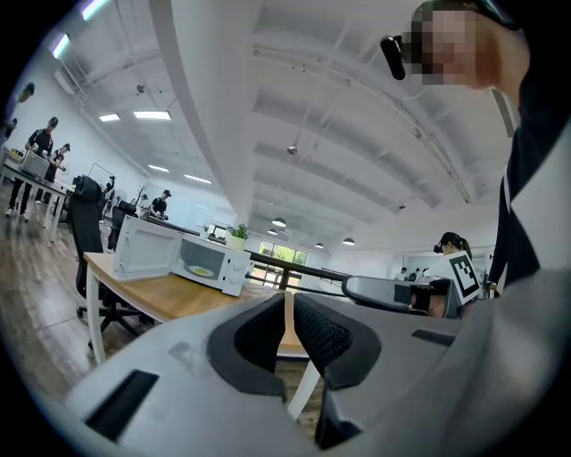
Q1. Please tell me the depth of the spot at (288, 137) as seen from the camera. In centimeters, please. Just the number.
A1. 283

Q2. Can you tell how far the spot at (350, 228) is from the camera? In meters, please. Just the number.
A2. 6.00

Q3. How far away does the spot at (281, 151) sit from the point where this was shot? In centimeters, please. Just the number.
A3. 332

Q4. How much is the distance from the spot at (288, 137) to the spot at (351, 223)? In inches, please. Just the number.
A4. 181

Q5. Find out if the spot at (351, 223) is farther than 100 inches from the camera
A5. Yep.

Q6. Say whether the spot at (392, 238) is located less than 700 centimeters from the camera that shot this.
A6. Yep.

